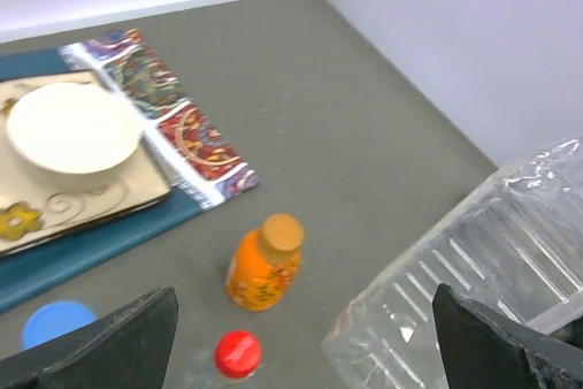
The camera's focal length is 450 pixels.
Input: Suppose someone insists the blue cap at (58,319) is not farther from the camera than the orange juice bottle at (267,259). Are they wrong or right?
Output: Right
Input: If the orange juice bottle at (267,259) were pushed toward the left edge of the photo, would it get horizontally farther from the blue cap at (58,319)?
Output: No
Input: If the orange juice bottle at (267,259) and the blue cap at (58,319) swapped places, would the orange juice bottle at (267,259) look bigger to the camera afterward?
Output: Yes
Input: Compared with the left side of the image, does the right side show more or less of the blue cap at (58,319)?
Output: Less
